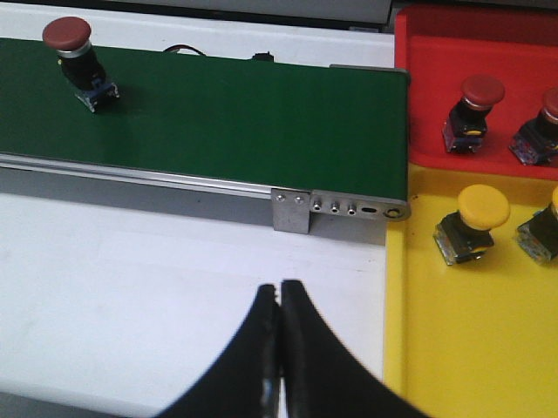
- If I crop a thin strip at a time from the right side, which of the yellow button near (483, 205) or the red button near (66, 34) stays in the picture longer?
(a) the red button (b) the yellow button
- a
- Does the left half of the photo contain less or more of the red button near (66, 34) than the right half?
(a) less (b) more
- b
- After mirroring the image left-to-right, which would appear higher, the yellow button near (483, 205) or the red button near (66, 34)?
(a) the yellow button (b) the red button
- b
